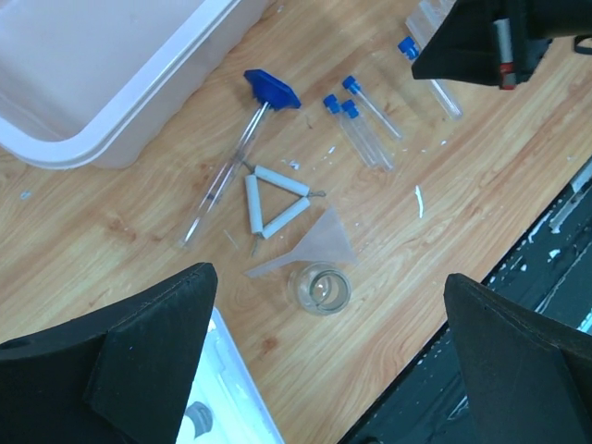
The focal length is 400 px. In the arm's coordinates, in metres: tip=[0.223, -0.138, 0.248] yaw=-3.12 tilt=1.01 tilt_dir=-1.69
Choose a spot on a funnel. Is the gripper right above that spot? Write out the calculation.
Funnel: pixel (324, 245)
Going straight down, the gripper lands at: (276, 275)
Offset right in the picture ≈ 0.041 m
Offset up in the picture ≈ 0.029 m
Picture right, in the arm's axes = (cos(yaw), sin(yaw)) = (cos(-3.12), sin(-3.12)) = (-1.000, -0.022)
Picture up, in the arm's axes = (-sin(yaw), cos(yaw)) = (0.022, -1.000)
Move = offset right × picture right + offset up × picture up = 0.041 × (-1.000, -0.022) + 0.029 × (0.022, -1.000) = (-0.040, -0.030) m
New position = tip + move = (0.223, -0.138) + (-0.040, -0.030) = (0.183, -0.168) m
Length of the move = √((-0.040)² + (-0.030)²) = 0.050 m
Lined up (within 0.02 m)? 0.050 ≥ 0.02, so no
